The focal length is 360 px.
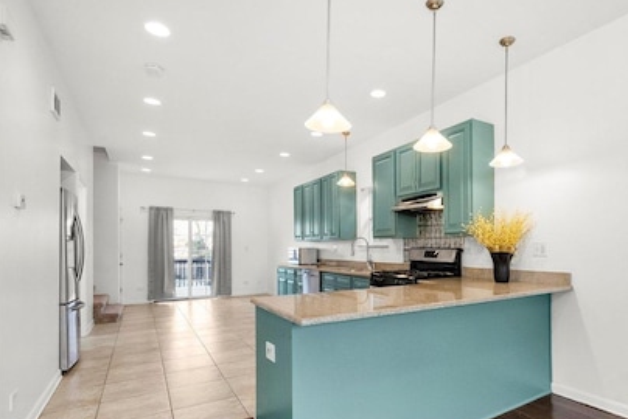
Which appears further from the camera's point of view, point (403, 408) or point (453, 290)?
point (453, 290)

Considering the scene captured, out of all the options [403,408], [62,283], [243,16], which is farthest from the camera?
[62,283]

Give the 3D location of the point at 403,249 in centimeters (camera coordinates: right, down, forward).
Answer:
(123, 54, 468)

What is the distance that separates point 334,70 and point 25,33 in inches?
83.6

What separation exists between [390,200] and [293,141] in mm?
2169

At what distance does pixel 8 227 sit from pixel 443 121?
367cm

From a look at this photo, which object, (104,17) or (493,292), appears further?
(104,17)

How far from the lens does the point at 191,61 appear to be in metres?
3.59

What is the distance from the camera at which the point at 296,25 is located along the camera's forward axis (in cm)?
292

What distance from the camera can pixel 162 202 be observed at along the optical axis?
908 centimetres

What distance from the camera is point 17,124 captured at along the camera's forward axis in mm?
2650

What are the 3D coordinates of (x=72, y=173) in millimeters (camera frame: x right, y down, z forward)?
(-2487, -335, 4539)

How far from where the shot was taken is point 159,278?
876cm

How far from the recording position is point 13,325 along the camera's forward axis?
2411mm

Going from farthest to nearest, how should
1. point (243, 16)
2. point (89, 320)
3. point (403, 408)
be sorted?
point (89, 320) > point (243, 16) > point (403, 408)

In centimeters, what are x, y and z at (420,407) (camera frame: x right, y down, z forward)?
(65, 120, 199)

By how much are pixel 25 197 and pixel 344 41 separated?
2421 mm

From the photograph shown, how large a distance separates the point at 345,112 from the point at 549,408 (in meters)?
3.65

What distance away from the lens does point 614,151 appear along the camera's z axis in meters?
2.33

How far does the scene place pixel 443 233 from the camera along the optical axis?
143 inches

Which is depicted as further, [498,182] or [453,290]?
[498,182]

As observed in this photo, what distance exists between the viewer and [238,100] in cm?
441

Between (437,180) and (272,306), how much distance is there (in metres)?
2.42
